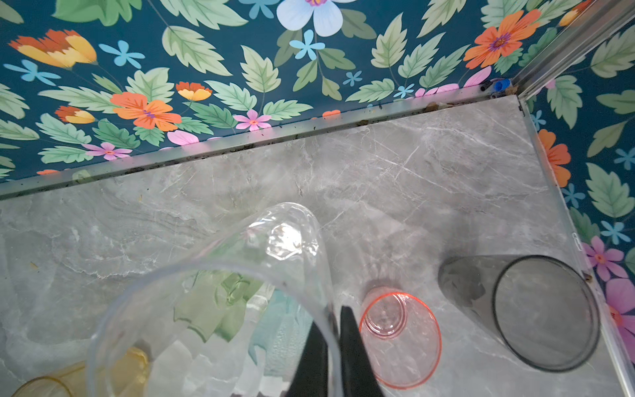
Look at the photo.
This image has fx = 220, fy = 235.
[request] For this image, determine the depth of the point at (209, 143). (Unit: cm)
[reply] 39 cm.
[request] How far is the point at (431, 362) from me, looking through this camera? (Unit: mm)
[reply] 301 mm.
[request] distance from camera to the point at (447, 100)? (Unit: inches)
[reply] 15 in.
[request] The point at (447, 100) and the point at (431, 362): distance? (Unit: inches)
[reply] 15 in.
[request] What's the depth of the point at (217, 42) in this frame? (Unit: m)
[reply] 0.23 m.
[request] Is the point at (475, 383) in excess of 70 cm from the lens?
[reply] No.
